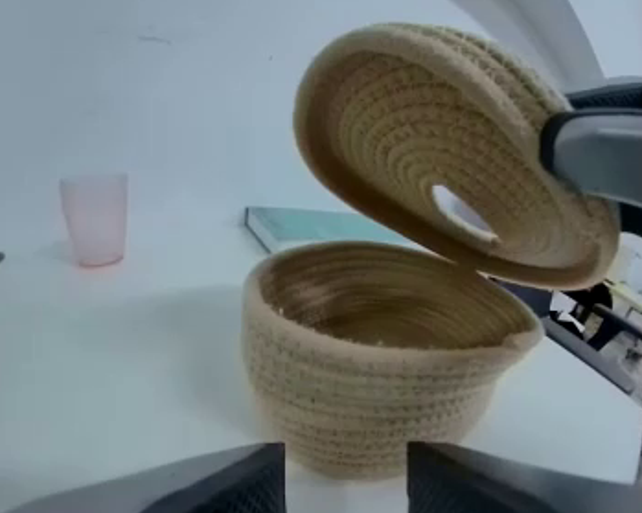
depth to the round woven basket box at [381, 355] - 9.5 cm
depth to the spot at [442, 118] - 11.1 cm
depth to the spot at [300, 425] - 11.6 cm
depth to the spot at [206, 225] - 46.8 cm
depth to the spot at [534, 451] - 14.1 cm
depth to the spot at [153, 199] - 41.9 cm
